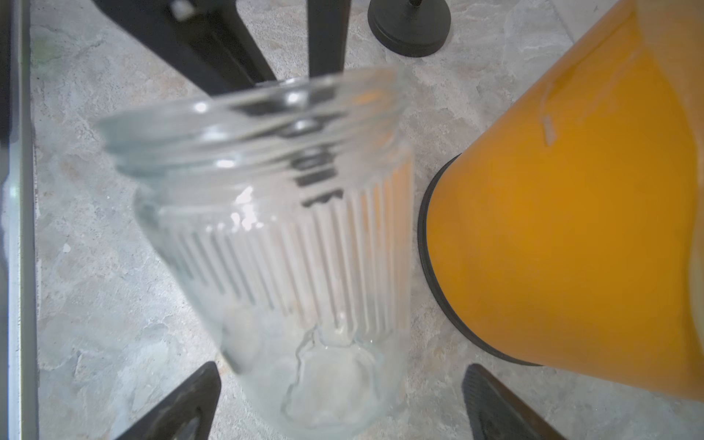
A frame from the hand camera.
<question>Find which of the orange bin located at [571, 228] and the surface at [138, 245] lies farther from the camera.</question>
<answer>surface at [138, 245]</answer>
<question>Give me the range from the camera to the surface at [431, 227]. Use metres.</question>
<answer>0.260</answer>
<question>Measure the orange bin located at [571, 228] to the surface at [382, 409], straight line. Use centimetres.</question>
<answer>20.3</answer>
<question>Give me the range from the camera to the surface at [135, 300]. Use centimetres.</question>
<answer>23.1</answer>
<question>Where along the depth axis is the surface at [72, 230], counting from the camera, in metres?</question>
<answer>0.240</answer>
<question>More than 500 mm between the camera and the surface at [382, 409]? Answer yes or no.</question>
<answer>No</answer>
